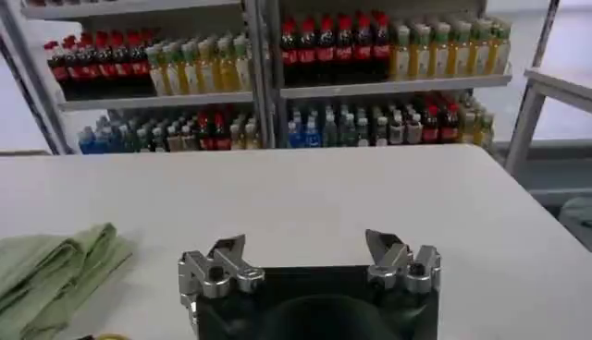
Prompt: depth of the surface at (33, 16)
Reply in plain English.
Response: Measured from the camera, the surface at (33, 16) is 1166 mm away.

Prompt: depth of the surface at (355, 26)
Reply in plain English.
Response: Measured from the camera, the surface at (355, 26) is 1147 mm away.

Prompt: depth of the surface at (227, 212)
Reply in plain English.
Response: Measured from the camera, the surface at (227, 212) is 414 mm away.

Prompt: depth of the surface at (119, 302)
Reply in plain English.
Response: Measured from the camera, the surface at (119, 302) is 298 mm away.

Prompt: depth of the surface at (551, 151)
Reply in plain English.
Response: Measured from the camera, the surface at (551, 151) is 1982 mm away.

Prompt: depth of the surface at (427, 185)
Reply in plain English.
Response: Measured from the camera, the surface at (427, 185) is 435 mm away.

